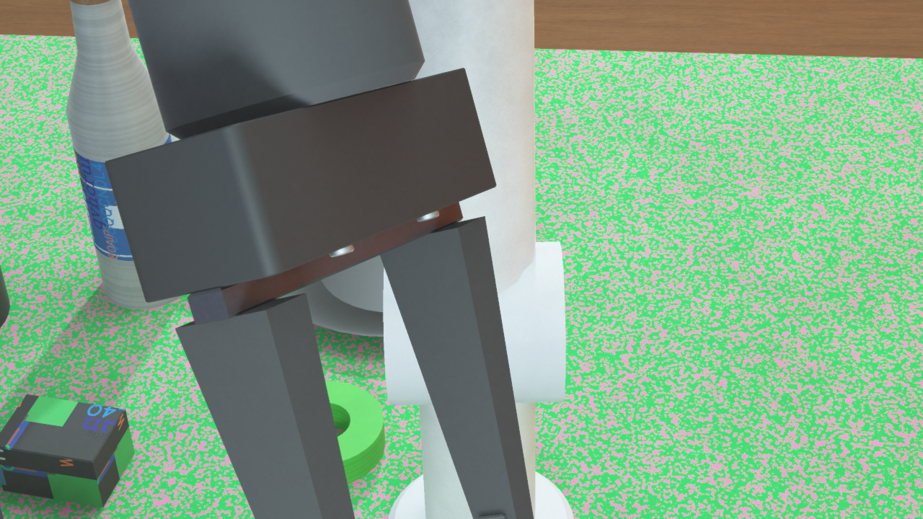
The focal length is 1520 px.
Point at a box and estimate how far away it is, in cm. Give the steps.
Pixel: (65, 450)
Opposite edges: (58, 499), (73, 402)
Apparent span = sqrt((73 - 58)**2 + (499 - 402)**2) = 98 px
Actual span ~ 5.5 cm
Distance from the camera = focal length * actual span / apparent span = 1520 * 5.5 / 98 = 85.3 cm
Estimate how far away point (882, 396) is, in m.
0.913
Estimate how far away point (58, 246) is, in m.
1.057
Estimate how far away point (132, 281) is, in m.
0.984
